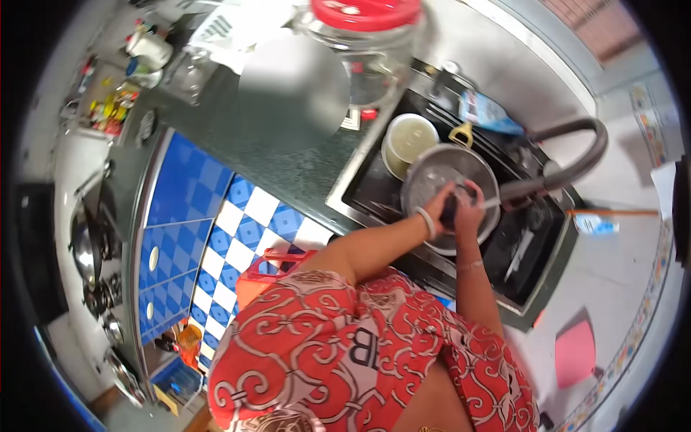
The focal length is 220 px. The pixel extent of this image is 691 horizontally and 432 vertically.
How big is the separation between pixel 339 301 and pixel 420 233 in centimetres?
24.6

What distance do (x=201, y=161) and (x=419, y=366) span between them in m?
1.66

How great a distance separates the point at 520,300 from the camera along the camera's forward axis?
20.65 inches

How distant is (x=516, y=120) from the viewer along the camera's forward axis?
1.402ft

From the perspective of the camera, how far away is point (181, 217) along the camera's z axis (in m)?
1.24

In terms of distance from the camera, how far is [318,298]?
0.20 metres

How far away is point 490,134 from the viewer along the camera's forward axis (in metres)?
0.50

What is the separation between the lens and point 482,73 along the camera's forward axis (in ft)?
1.33

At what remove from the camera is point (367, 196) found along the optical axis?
714mm

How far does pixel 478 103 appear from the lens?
1.444 feet

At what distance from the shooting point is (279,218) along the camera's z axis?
128.2 cm

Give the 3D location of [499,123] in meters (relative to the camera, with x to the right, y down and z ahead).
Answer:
(0.380, -0.225, 0.449)

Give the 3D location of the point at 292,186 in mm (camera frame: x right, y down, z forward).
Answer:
(-148, -60, 525)

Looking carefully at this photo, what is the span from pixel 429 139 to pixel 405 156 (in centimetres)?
9.0

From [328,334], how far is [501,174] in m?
0.63

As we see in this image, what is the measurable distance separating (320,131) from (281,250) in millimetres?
963

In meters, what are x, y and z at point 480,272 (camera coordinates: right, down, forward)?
(0.250, 0.122, 0.372)
